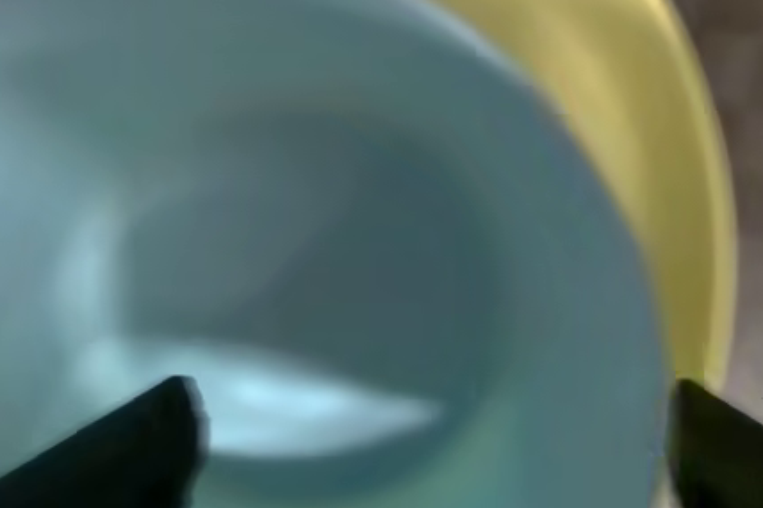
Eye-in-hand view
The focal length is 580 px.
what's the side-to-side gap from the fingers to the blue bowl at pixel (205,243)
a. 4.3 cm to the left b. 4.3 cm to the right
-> a.
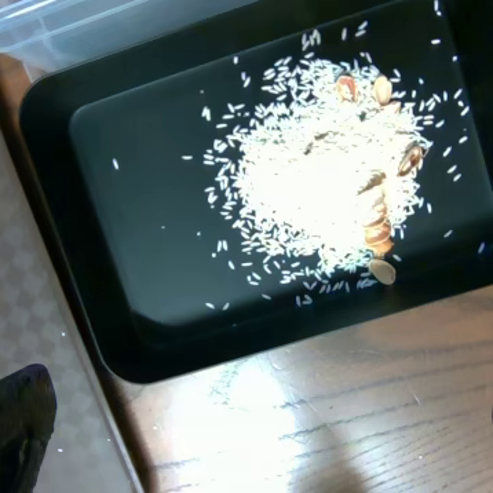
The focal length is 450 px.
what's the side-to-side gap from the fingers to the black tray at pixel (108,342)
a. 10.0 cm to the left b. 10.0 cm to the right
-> a.
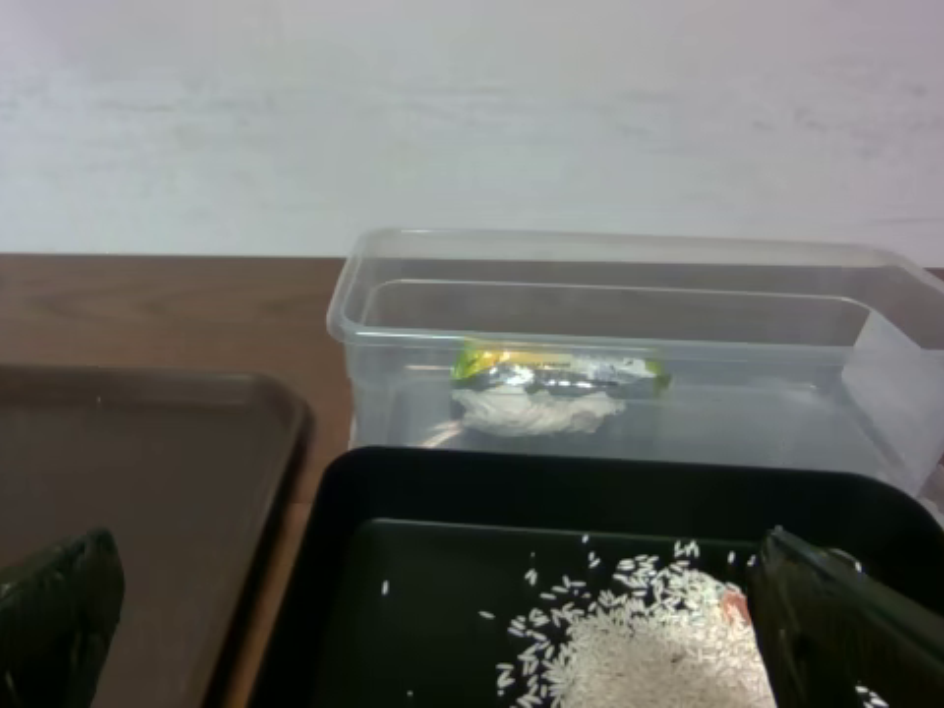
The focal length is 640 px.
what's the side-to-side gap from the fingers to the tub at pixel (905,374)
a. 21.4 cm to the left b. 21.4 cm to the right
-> b.
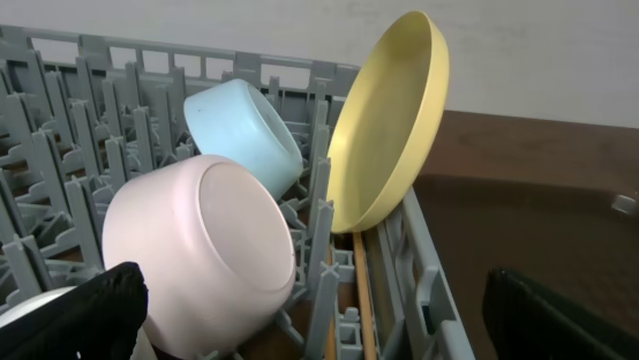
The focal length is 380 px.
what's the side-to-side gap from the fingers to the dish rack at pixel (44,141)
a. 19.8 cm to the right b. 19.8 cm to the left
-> b.
